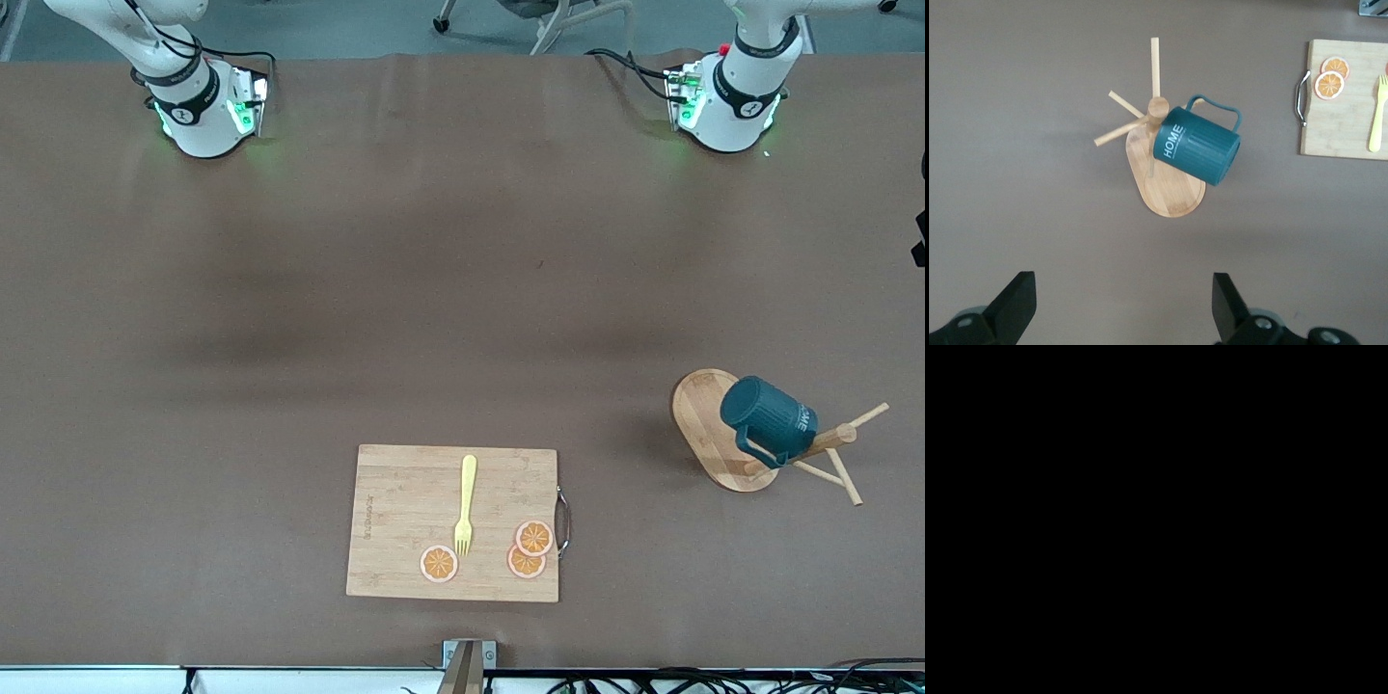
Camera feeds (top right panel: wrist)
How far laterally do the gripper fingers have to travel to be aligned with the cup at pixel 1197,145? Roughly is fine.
Right 8 cm
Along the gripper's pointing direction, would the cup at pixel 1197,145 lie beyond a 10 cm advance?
Yes
